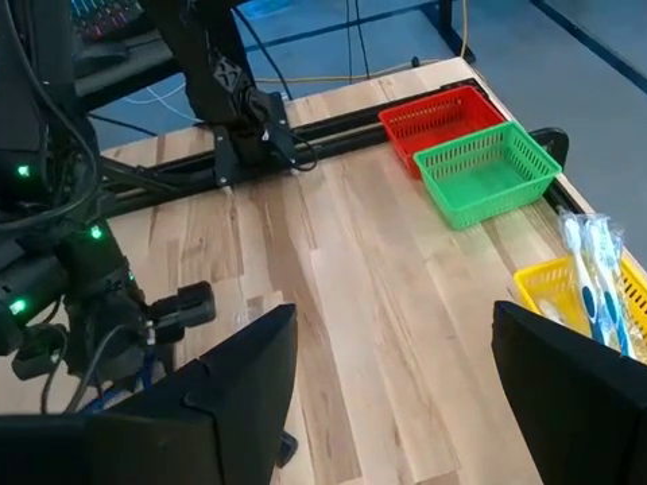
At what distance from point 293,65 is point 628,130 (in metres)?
1.80

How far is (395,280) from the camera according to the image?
1.705ft

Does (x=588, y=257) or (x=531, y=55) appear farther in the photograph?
(x=531, y=55)

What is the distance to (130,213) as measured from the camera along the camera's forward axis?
27.15 inches

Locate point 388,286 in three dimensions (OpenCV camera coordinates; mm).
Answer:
(79, 52, 516)

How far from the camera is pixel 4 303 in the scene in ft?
1.08

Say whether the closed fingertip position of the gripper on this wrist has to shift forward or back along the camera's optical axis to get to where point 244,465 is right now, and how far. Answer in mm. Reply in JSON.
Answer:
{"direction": "back", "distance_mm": 37}

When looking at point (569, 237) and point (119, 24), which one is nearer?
point (569, 237)

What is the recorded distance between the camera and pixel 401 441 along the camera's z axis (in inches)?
15.97

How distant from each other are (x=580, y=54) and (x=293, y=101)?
2081mm

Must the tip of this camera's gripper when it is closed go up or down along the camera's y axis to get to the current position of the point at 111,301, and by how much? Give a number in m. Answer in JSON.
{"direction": "down", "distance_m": 0.033}

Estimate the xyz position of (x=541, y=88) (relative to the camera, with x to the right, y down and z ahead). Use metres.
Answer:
(1.071, -0.760, 2.053)

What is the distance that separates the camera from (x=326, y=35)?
2.78 m

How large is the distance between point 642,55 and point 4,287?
2.71 m

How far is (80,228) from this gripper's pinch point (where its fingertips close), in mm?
343

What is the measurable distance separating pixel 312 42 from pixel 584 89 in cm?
161.1

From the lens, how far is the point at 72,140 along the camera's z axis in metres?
0.36

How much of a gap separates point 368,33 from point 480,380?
267.6cm

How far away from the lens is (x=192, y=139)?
786mm

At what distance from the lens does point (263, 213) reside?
0.64 meters

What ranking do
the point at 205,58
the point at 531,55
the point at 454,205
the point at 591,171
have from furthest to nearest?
1. the point at 531,55
2. the point at 591,171
3. the point at 454,205
4. the point at 205,58

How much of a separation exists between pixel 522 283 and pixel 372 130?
14.22 inches

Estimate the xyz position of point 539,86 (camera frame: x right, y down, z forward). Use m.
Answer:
(1.065, -0.767, 2.054)

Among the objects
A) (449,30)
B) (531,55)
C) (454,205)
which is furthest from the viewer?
(449,30)

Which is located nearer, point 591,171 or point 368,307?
point 368,307

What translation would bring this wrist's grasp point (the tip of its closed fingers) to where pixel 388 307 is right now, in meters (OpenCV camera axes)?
(0.057, 0.057, 0.391)

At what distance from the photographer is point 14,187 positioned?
1.169 ft
